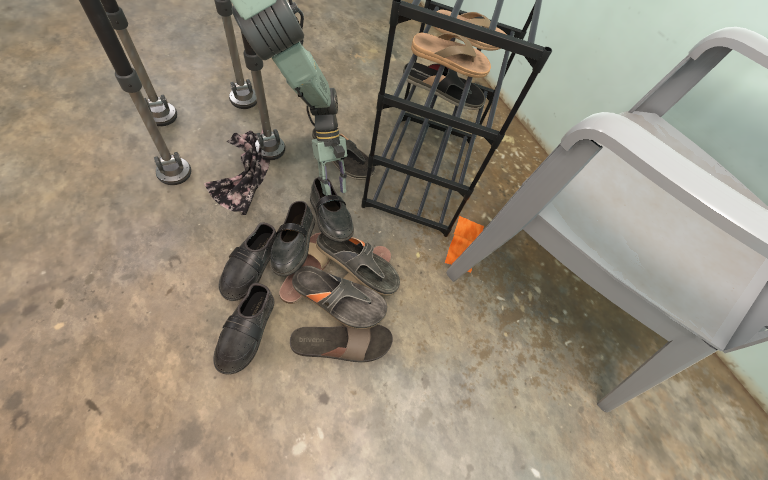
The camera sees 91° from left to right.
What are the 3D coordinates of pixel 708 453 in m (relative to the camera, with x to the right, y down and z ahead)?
(0.830, 0.546, 0.975)

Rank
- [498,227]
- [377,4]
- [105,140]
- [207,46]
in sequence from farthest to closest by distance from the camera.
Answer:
1. [377,4]
2. [207,46]
3. [105,140]
4. [498,227]

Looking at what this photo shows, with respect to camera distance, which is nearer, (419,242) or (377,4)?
(419,242)

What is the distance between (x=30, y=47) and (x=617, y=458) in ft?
7.305

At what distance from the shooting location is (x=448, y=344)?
102.2 cm

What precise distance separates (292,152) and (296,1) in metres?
0.889

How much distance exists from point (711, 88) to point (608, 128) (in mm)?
639

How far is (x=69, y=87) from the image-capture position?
1278mm

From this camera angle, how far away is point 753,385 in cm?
105.7

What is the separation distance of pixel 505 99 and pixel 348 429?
133.7cm

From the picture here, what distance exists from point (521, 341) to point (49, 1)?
210.6cm

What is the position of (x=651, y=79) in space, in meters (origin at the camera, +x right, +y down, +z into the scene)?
(0.728, -0.437, 1.038)

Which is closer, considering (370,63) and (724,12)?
(724,12)

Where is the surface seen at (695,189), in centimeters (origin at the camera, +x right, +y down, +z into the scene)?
(40.9, -6.6, 50.1)

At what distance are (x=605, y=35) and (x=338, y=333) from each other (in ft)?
3.733

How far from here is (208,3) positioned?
1607 millimetres

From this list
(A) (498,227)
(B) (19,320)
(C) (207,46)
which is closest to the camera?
(A) (498,227)

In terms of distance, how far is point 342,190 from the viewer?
1142mm

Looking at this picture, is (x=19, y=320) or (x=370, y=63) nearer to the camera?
(x=19, y=320)

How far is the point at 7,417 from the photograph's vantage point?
2.655ft

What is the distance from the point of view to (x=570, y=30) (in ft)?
3.939

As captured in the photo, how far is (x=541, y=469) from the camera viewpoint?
903mm

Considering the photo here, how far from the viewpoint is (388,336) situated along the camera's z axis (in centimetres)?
99.4
